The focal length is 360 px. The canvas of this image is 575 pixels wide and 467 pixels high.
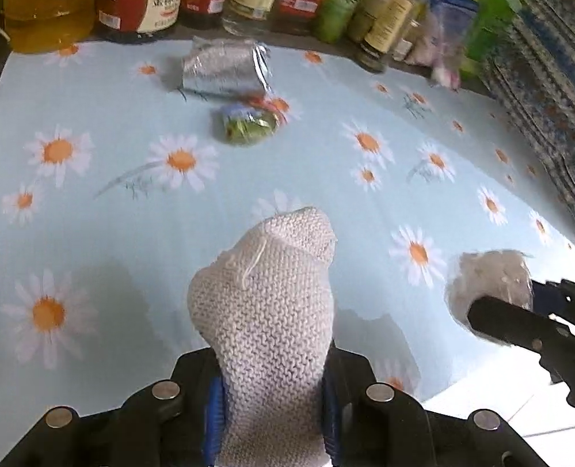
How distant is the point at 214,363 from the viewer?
91mm

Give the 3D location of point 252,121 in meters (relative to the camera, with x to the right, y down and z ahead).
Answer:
(-0.030, -0.097, 0.296)

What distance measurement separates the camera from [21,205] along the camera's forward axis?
0.206 m

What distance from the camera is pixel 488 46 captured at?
56.8 cm

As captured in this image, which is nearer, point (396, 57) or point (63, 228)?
point (63, 228)

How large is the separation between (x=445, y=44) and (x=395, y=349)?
50.0 centimetres

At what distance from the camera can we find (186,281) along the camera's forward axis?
229 mm

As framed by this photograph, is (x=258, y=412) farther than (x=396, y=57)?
No

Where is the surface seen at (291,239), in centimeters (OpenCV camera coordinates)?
(0.1, 0.2, 11.9)

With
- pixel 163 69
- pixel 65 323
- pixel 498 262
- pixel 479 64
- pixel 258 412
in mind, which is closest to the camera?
pixel 258 412

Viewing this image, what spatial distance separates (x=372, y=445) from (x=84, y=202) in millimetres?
241

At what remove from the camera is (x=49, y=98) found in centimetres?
25.9

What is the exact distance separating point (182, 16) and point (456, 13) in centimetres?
44.0

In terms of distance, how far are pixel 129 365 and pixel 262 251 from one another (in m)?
0.140

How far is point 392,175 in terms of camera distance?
14.23 inches

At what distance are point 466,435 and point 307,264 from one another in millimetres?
67

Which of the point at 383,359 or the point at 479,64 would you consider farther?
the point at 479,64

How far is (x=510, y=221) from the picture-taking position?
0.417 m

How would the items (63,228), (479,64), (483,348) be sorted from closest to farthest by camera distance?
(63,228)
(483,348)
(479,64)

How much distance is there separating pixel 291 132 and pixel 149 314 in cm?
21.7

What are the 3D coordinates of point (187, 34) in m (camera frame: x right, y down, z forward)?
(-0.120, -0.243, 0.372)

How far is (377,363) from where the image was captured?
0.248 m

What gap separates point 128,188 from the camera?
24.7 cm
